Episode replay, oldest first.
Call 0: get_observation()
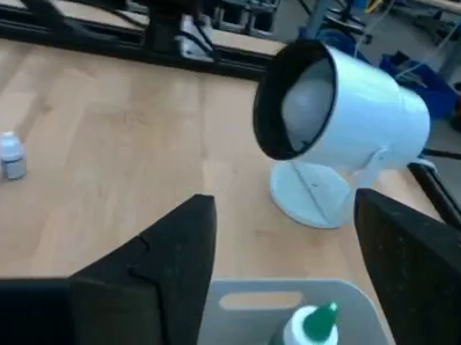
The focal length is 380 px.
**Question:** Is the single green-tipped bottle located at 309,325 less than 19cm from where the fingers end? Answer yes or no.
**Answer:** Yes.

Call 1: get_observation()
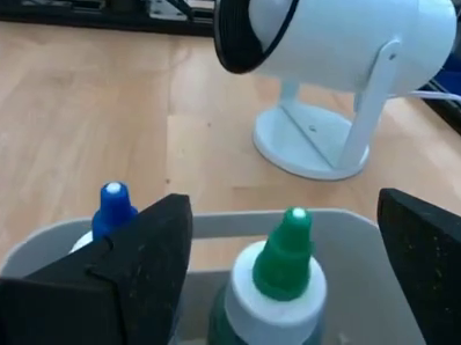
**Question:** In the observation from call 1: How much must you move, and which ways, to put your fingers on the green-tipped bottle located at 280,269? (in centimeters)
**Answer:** Left by 0.3cm / down by 0.8cm / back by 2.0cm.

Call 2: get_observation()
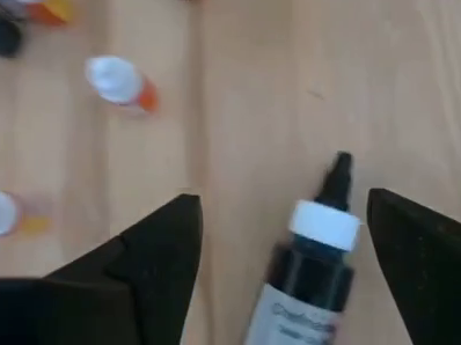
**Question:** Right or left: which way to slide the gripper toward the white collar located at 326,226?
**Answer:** Right.

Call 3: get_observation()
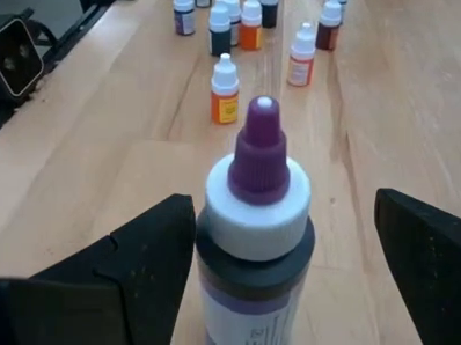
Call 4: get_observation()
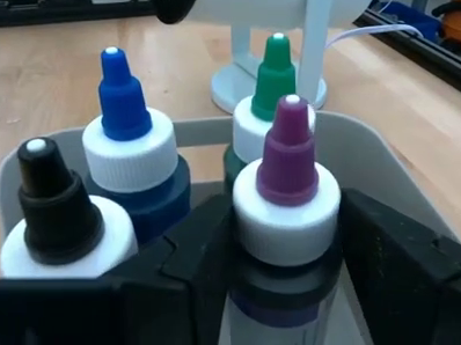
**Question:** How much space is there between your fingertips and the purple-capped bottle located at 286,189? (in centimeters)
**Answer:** 2.0cm.

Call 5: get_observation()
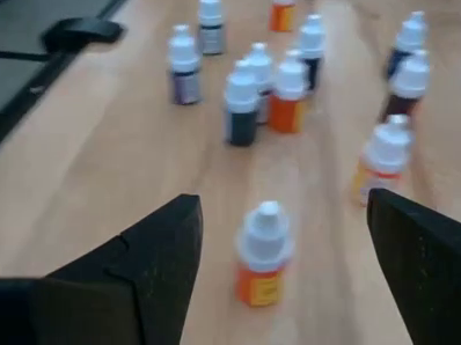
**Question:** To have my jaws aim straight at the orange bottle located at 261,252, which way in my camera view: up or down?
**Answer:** Down.

